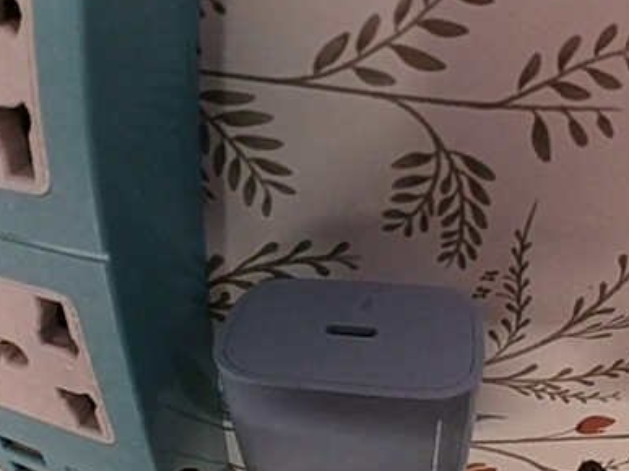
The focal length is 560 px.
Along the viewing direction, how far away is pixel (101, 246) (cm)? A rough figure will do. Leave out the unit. 7
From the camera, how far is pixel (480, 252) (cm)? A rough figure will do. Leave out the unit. 9
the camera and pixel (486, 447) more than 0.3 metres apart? No.
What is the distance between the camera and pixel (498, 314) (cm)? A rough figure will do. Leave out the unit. 10
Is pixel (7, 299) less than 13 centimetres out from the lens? Yes.
